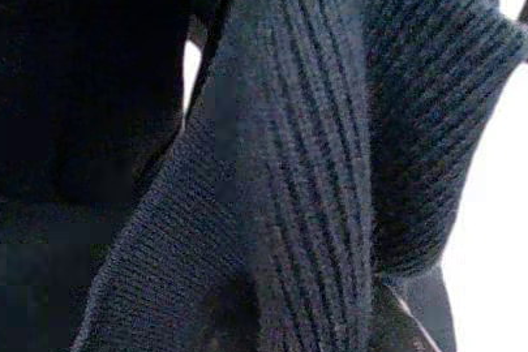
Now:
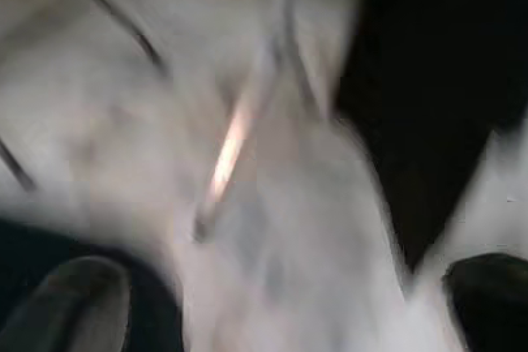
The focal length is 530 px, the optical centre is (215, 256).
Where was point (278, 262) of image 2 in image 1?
hidden
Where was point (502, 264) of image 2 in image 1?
on the gripper
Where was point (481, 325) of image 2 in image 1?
on the gripper
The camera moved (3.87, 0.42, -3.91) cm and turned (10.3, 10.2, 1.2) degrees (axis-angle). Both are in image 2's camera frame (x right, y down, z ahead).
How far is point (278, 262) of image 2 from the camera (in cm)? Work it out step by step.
Same point in image 1: hidden, so can't triangulate
Estimated depth ≈ 98.3 cm
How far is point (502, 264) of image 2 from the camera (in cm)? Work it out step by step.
Same point in image 1: it moves with the camera, so can't triangulate
Estimated depth ≈ 8.9 cm
